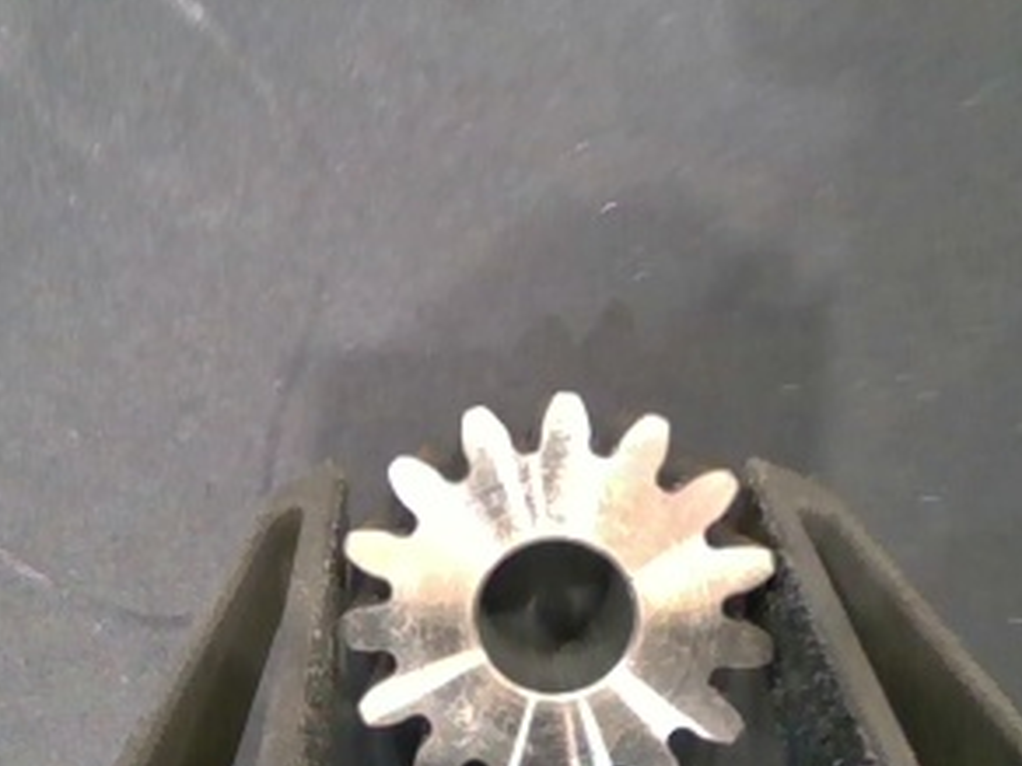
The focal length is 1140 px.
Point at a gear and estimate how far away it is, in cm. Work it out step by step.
Pixel: (554, 631)
Endpoints: (380, 601), (726, 616)
Apparent size = √((726 − 380)² + (616 − 601)²) = 346 px
Real size ≈ 3.5 cm
Distance from the camera = focal length × real size ÷ apparent size = 1140 × 3.5 ÷ 346 = 11.5 cm
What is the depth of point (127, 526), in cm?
13.9
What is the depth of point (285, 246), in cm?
13.1
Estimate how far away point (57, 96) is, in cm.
13.2
